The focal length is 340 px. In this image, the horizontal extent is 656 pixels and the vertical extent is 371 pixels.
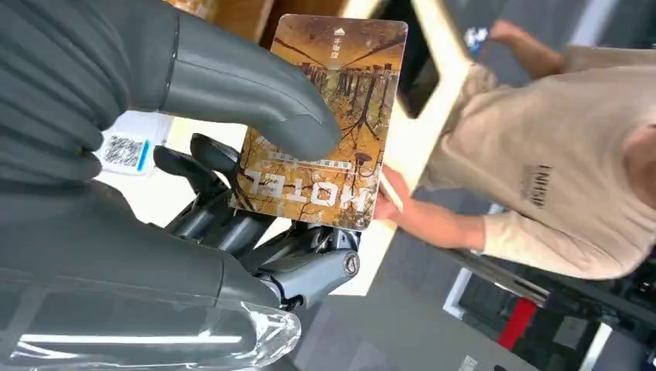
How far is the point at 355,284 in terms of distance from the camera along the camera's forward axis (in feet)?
1.72

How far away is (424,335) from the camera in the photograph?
895 mm

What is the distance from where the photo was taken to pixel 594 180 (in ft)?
1.85

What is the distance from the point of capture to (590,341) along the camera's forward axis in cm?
67.2

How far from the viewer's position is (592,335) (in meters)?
0.68

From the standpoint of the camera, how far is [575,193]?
58.4 cm

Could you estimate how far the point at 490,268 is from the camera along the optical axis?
1.00 meters

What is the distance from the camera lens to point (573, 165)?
0.59m

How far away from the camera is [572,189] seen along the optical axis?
58.8 centimetres
